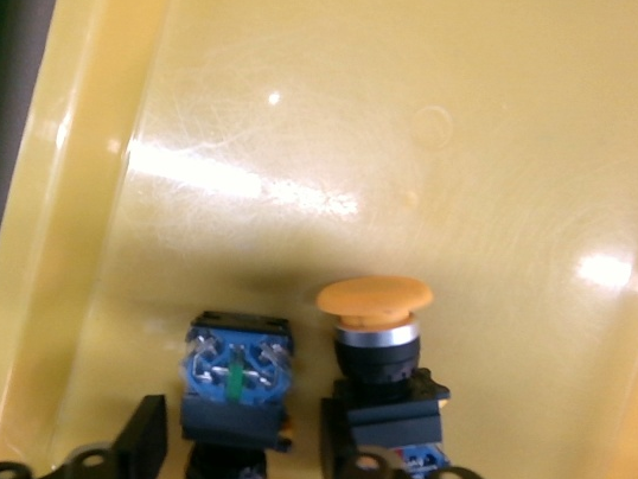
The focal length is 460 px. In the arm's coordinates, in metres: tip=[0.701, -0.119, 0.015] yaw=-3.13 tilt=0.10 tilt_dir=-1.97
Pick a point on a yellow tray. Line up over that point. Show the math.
Yellow tray: pixel (250, 140)
Where the gripper would land: (245, 422)
Error right in the image ~ 0.003 m
Error up in the image ~ 0.103 m
Image right, in the arm's axes = (cos(yaw), sin(yaw)) = (cos(-3.13), sin(-3.13)) = (-1.000, -0.012)
Image up, in the arm's axes = (-sin(yaw), cos(yaw)) = (0.012, -1.000)
Move = error right * image right + error up * image up = 0.003 * (-1.000, -0.012) + 0.103 * (0.012, -1.000) = (-0.002, -0.103) m
Target = tip + move = (0.701, -0.119) + (-0.002, -0.103) = (0.699, -0.222) m
Length of the move = sqrt((-0.002)**2 + (-0.103)**2) = 0.103 m
Lined up to begin with (within 0.02 m)? 0.103 >= 0.02, so no
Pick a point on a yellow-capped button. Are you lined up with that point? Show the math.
Yellow-capped button: pixel (376, 301)
Where the gripper would land: (245, 422)
Error right in the image ~ 0.045 m
Error up in the image ~ 0.043 m
Image right, in the arm's axes = (cos(yaw), sin(yaw)) = (cos(-3.13), sin(-3.13)) = (-1.000, -0.012)
Image up, in the arm's axes = (-sin(yaw), cos(yaw)) = (0.012, -1.000)
Move = error right * image right + error up * image up = 0.045 * (-1.000, -0.012) + 0.043 * (0.012, -1.000) = (-0.044, -0.044) m
Target = tip + move = (0.701, -0.119) + (-0.044, -0.044) = (0.657, -0.163) m
Length of the move = sqrt((-0.044)**2 + (-0.044)**2) = 0.062 m
Lined up (within 0.02 m)? 0.062 >= 0.02, so no
